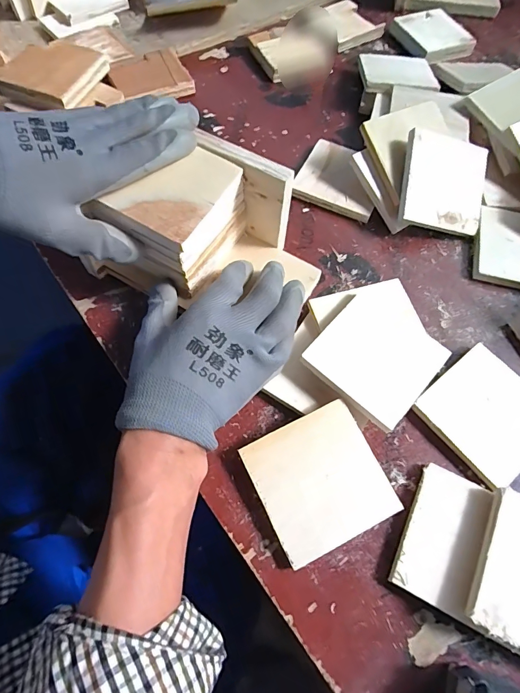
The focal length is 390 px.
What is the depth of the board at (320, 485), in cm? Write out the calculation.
Edges: (282, 426), (347, 543)
Actual size ≈ 9.9 cm
Size in the image = √((347 - 282)² + (543 - 426)²) = 134 px
Distance from the camera = focal length × actual size / size in the image = 390 × 9.9 / 134 = 28.8 cm
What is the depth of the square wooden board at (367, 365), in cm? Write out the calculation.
Edges: (401, 283), (318, 377)
Actual size ≈ 10.3 cm
Size in the image = √((401 - 318)² + (377 - 283)²) = 125 px
Distance from the camera = focal length × actual size / size in the image = 390 × 10.3 / 125 = 32.1 cm
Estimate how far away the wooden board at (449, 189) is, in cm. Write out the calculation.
Edges: (449, 136), (437, 230)
Actual size ≈ 9.7 cm
Size in the image = √((449 - 437)² + (230 - 136)²) = 95 px
Distance from the camera = focal length × actual size / size in the image = 390 × 9.7 / 95 = 39.8 cm
